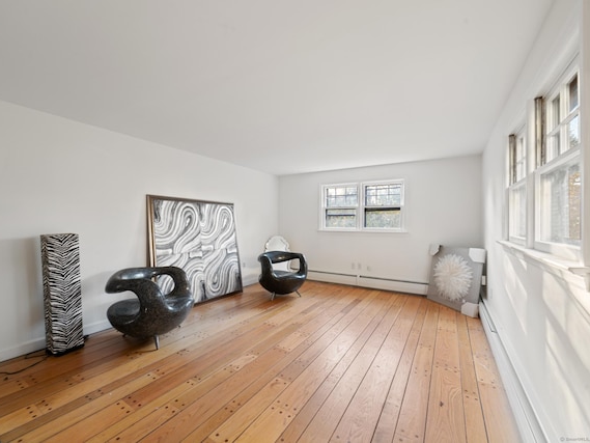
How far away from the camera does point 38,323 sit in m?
2.51

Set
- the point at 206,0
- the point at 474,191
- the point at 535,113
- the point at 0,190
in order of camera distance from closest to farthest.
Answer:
the point at 206,0 < the point at 535,113 < the point at 0,190 < the point at 474,191

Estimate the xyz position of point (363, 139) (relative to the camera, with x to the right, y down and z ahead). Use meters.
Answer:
(0.91, -1.10, 3.49)

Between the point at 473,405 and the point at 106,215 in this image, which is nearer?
the point at 473,405

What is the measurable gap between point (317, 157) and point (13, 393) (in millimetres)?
4337

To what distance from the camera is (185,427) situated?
1.61 metres

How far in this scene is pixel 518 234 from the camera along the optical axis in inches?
90.7

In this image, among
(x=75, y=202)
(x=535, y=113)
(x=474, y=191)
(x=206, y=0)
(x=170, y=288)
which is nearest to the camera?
(x=206, y=0)

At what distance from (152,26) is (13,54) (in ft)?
3.55

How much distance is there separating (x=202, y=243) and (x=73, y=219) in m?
1.74

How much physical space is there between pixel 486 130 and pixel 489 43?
6.18 ft

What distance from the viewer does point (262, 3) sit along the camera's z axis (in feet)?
4.26

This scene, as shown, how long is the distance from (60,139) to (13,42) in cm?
141

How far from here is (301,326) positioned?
3.24 meters

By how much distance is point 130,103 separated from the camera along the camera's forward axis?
236cm

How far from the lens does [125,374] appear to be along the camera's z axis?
216 cm

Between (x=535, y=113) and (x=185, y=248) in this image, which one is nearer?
(x=535, y=113)

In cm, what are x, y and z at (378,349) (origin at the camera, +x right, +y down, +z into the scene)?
(86, 132, 269)

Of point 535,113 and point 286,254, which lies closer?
point 535,113

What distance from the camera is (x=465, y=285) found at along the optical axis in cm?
388

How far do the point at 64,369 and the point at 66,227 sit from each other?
1.43 m

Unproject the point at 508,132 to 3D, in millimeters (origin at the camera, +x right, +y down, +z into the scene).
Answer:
(1928, -809, 2417)

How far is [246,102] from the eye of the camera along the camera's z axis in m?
2.38
